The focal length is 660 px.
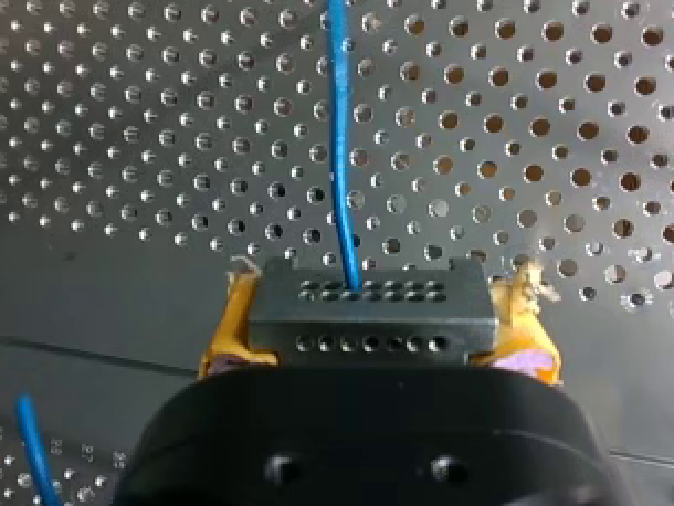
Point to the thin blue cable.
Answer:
[341,129]

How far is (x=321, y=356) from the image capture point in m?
0.121

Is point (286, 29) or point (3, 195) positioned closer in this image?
point (286, 29)

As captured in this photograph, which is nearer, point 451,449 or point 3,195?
point 451,449

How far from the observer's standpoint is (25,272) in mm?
377

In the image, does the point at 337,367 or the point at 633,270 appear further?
the point at 633,270

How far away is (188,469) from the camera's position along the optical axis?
0.075m

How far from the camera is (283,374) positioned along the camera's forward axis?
0.292 feet

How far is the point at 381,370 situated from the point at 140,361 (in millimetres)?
296

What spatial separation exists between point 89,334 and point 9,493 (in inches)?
4.56

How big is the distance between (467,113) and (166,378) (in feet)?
0.676

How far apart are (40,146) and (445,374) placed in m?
0.333

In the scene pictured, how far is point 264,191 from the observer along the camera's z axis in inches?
12.96

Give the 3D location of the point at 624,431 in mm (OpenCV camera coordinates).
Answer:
(128, 80, 289)

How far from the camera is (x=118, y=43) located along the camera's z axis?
13.56 inches

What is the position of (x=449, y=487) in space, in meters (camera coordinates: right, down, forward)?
(0.012, 0.025, 0.071)

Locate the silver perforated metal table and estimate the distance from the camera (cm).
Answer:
[619, 153], 27.8 cm

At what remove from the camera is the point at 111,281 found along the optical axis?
0.361m

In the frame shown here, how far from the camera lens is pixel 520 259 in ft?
0.970
